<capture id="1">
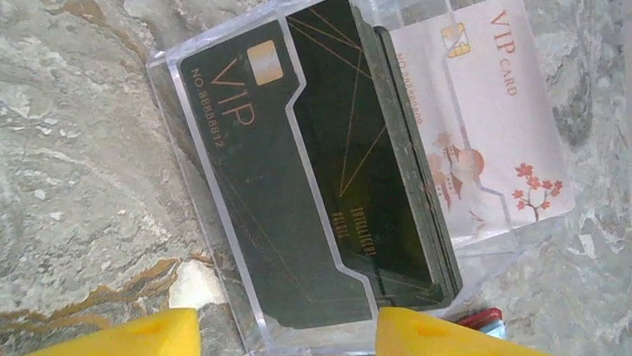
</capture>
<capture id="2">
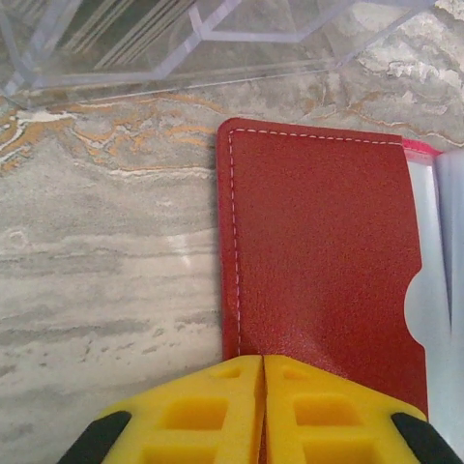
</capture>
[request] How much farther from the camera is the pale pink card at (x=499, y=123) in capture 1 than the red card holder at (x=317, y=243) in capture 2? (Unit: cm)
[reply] 6.2 cm
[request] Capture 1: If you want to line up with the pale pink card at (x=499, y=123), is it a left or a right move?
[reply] right
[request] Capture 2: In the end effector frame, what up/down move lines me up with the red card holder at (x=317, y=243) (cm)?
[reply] up: 2.5 cm
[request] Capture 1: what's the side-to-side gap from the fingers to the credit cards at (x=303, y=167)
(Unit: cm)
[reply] right: 0.4 cm
